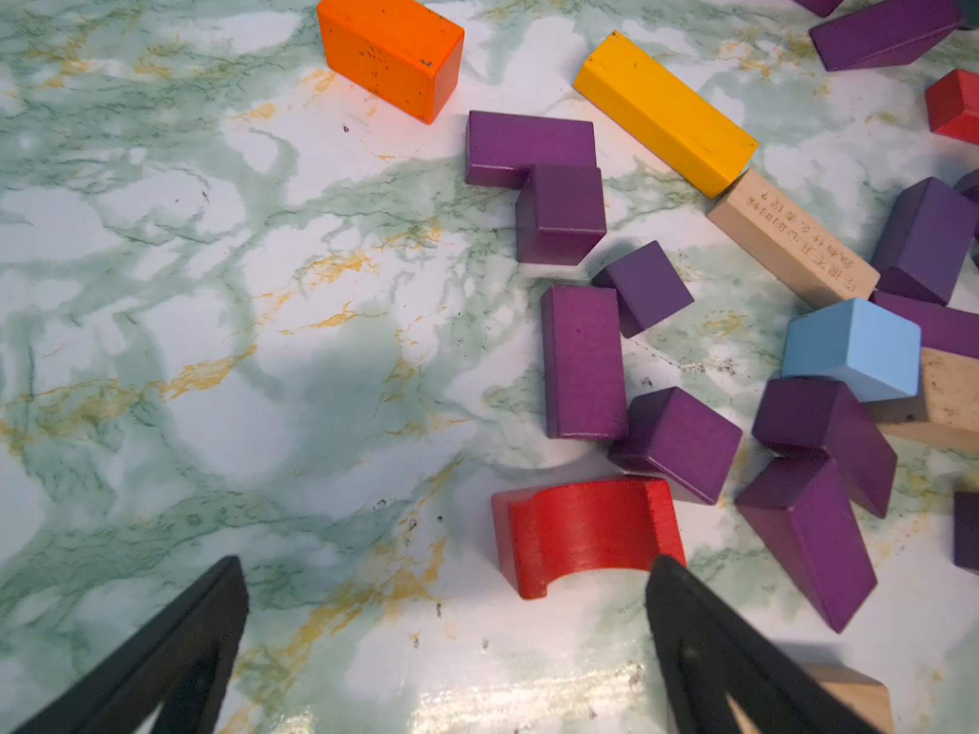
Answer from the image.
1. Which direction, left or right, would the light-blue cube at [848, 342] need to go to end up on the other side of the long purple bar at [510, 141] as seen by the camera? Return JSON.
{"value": "left"}
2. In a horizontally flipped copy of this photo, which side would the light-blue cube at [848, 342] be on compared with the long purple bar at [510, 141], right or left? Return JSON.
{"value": "left"}
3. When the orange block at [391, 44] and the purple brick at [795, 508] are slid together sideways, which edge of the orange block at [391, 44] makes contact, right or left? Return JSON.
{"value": "right"}
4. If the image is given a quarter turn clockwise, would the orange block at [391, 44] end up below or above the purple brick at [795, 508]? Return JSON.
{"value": "above"}
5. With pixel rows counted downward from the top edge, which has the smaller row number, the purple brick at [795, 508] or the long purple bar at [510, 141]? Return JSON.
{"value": "the long purple bar"}
